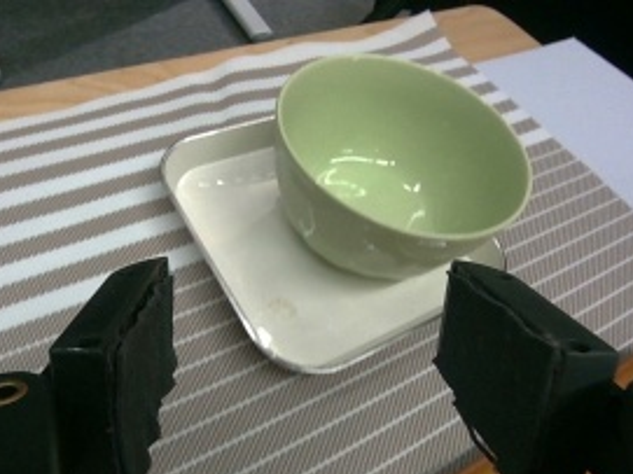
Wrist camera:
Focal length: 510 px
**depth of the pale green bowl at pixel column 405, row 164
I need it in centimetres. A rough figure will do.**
28 centimetres

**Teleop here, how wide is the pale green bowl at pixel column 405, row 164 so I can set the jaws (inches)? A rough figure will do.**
5 inches

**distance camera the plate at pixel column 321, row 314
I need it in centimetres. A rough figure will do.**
24 centimetres

